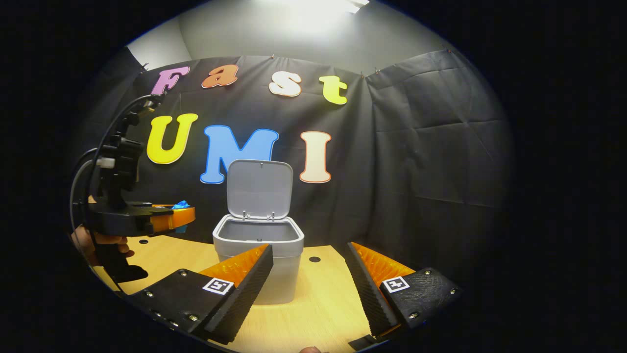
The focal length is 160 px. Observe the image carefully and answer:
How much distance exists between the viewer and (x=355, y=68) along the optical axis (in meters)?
0.892

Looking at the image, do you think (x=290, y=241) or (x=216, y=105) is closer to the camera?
(x=290, y=241)

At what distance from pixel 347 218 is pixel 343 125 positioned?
616mm

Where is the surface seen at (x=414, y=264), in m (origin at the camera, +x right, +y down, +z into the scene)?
(0.560, 0.514, 0.578)

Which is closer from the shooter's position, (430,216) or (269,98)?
(430,216)

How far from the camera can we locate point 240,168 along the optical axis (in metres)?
0.418

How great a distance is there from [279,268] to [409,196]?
28.14 inches

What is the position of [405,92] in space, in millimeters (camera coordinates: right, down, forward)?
(577, -600, 667)

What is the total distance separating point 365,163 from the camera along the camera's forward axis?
0.877m

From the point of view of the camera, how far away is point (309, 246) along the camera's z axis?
2.690ft

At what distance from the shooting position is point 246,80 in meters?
0.652

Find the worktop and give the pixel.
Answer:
(323, 299)

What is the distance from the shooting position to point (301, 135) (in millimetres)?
767

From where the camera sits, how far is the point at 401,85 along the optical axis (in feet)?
2.226

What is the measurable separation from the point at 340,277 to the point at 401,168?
0.683 metres

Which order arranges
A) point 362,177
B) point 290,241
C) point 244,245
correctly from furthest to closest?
point 362,177
point 290,241
point 244,245

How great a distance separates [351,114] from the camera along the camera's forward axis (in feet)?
2.842

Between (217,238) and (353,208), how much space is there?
0.752 m
